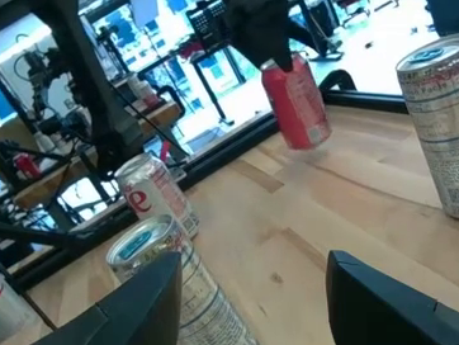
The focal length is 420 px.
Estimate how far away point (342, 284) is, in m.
0.092
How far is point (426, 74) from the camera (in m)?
0.283
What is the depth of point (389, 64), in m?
2.959
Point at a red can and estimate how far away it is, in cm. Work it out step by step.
Location: (293, 93)
Opposite edges: (285, 71), (313, 148)
Size in pixels = sqrt((313 - 285)^2 + (148 - 71)^2) = 82 px
True size ≈ 10.7 cm
Distance from the camera = focal length * true size / size in pixels = 420 * 10.7 / 82 = 54.8 cm
